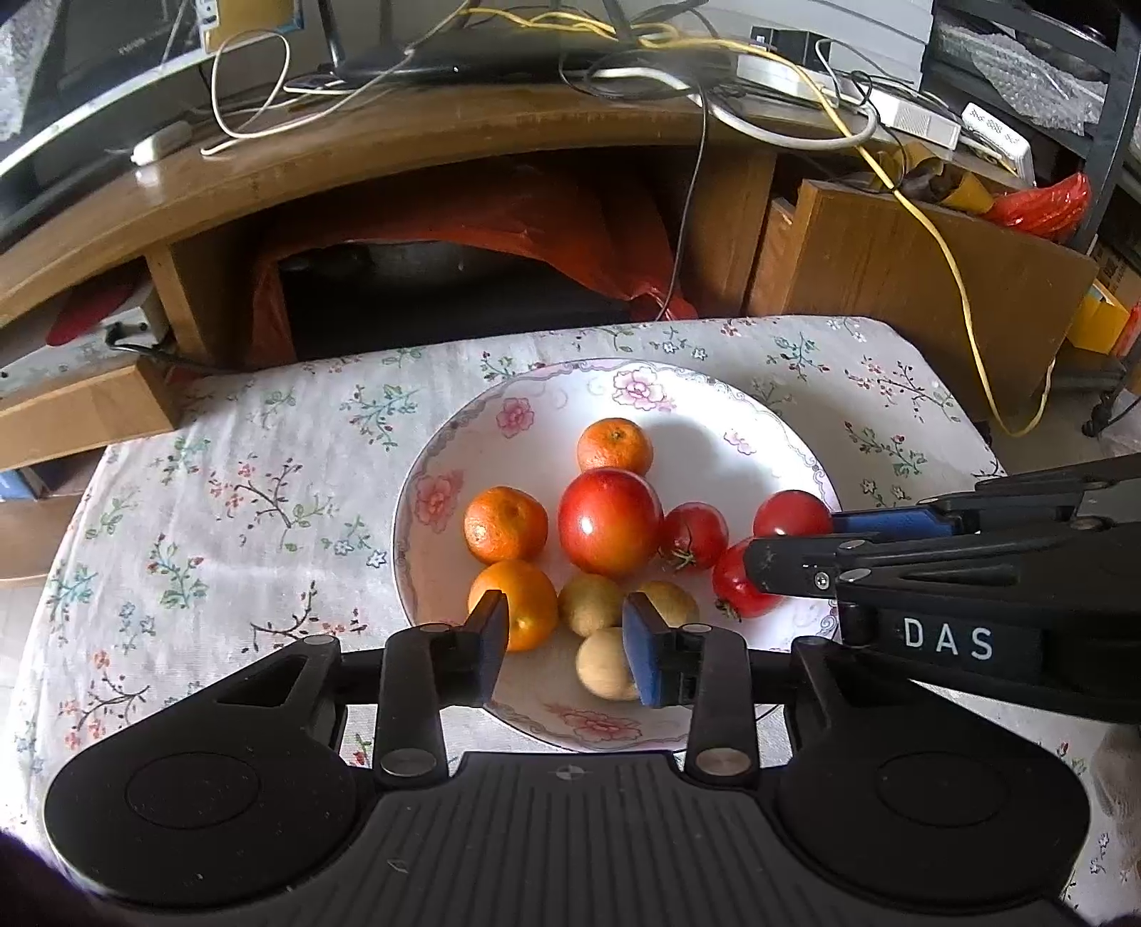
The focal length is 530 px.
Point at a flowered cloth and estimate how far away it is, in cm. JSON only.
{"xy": [236, 500], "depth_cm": 24.3}
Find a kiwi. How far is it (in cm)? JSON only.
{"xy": [603, 665], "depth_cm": 16.9}
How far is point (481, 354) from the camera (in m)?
0.32
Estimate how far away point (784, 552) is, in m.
0.15
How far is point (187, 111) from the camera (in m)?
0.41
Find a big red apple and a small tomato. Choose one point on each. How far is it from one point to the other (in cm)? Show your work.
Big red apple: at (610, 523), depth ≈ 19.3 cm
Small tomato: at (694, 526), depth ≈ 20.5 cm
Difference in the image plane ≈ 3.4 cm
Depth difference = 20.5 - 19.3 = 1.2 cm
Distance = √(difference in the image plane² + depth difference²) = √(3.4² + 1.2²) = 3.6 cm
